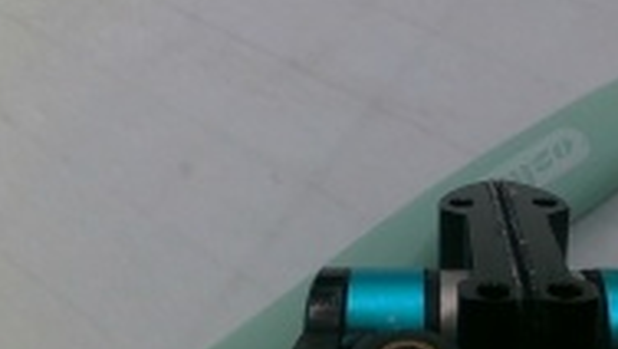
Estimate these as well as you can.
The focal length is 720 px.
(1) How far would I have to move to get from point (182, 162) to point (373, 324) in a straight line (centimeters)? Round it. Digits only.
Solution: 7
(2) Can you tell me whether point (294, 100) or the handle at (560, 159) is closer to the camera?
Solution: handle at (560, 159)
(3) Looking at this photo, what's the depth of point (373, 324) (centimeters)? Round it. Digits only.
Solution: 8
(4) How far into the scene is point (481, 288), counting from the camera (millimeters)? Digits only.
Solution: 74
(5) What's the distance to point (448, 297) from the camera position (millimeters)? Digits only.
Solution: 77
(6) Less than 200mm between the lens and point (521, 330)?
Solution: yes
